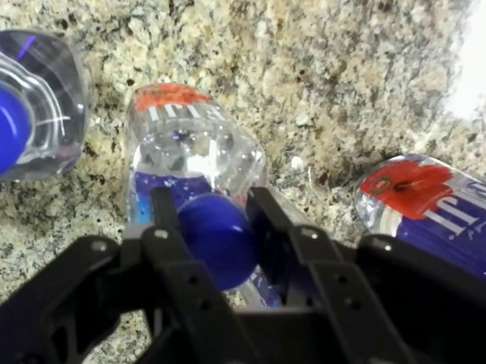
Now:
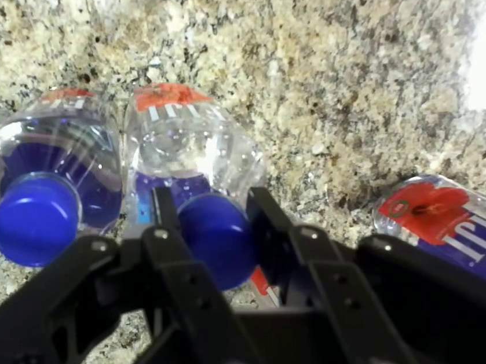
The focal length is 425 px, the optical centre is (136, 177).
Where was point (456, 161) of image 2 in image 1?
[441, 143]
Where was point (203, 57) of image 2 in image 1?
[188, 10]
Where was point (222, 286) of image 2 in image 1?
on the gripper
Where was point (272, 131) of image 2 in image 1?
[256, 97]
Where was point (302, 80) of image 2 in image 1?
[290, 44]
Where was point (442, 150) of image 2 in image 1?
[428, 131]
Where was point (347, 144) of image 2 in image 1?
[332, 117]
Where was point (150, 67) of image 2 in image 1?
[132, 17]
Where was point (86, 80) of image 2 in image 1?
[63, 26]
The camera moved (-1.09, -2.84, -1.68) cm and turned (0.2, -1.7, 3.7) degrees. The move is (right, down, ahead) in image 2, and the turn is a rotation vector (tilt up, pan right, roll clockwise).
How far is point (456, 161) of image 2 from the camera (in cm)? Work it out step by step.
In image 1: (441, 143)
Lens distortion: small
Without the rotation = (441, 143) rotated by (-0.2, 1.7, -3.7) degrees = (458, 123)
Shift in y = 123 - 161 = -38 px
Pixels from centre = 123 - 177 = -54 px
Depth = (focal length * move down - pixels from centre * move ahead) / shift = (425 * (-2.84) - (-54) * (-1.68)) / (-38) = (-1207 - 90.72) / (-38) = -1297.72 / (-38) = 34.2 cm
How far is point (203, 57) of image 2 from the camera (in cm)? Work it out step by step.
In image 1: (188, 10)
Lens distortion: small
Without the rotation = (188, 10) rotated by (-0.2, 1.7, -3.7) degrees = (190, 8)
Shift in y = 8 - 57 = -49 px
Pixels from centre = 8 - 177 = -169 px
Depth = (focal length * move down - pixels from centre * move ahead) / shift = (425 * (-2.84) - (-169) * (-1.68)) / (-49) = (-1207 - 283.92) / (-49) = -1490.92 / (-49) = 30.4 cm
